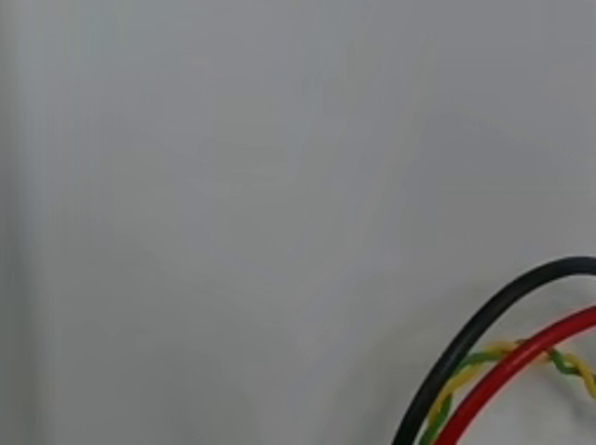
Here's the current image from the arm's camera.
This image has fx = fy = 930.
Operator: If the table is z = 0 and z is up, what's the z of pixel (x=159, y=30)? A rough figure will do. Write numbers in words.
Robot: Zero centimetres.
